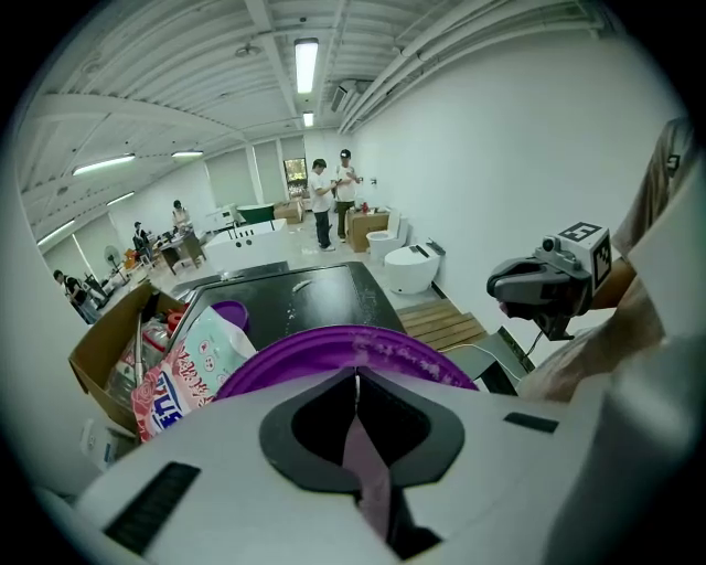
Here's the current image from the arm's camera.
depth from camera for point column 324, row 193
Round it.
2.5 metres
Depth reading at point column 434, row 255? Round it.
1.7 metres
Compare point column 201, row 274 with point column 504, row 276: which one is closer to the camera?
Point column 504, row 276
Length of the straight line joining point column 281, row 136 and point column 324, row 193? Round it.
3.0 metres
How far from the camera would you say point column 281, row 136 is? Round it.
3.4 metres
